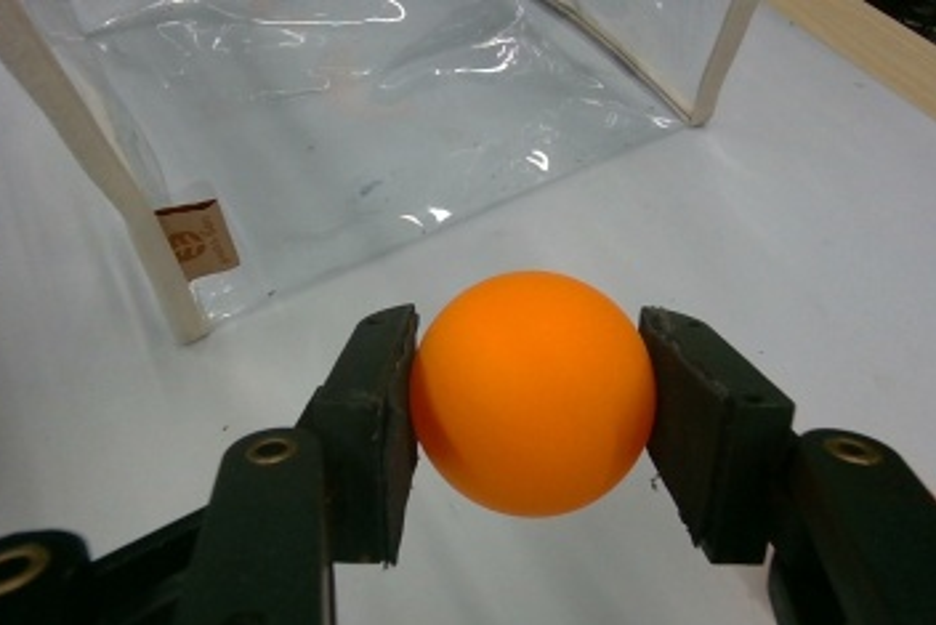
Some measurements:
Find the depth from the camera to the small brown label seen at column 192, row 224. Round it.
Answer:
approx. 17 cm
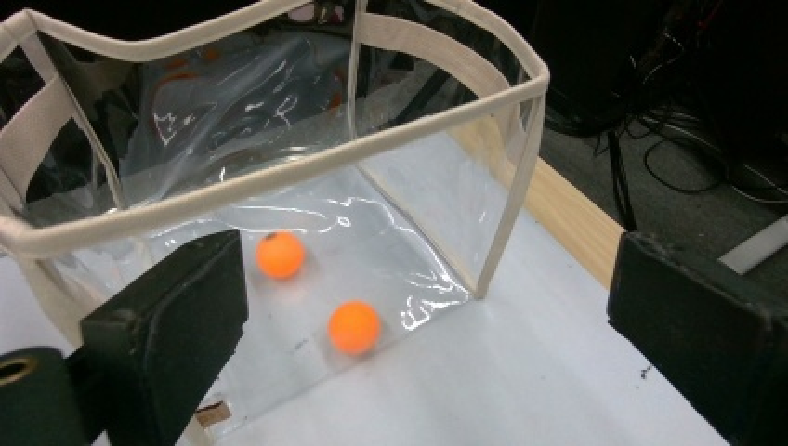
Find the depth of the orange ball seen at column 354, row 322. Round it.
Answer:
approx. 30 cm
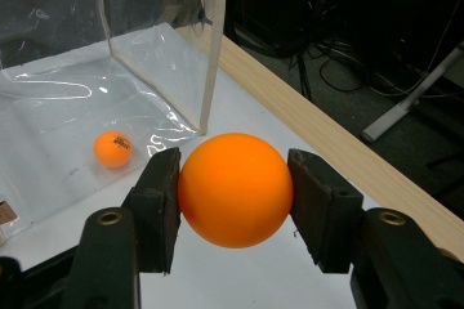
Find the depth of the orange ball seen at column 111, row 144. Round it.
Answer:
approx. 29 cm
